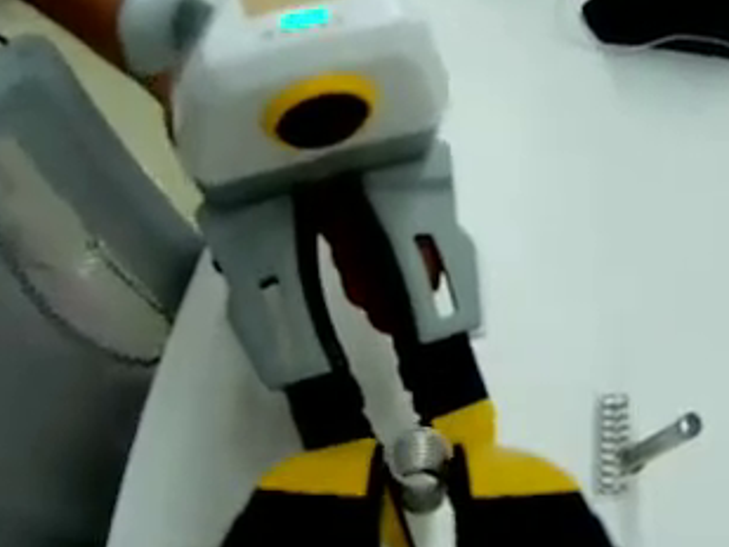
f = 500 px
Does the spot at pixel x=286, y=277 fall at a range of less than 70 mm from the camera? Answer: No
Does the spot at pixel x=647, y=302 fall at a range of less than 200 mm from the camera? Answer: No
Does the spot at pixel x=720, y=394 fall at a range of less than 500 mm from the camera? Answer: Yes
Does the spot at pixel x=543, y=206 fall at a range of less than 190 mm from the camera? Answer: No
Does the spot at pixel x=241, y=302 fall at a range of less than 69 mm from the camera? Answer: No
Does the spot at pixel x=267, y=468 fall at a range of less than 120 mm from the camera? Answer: No
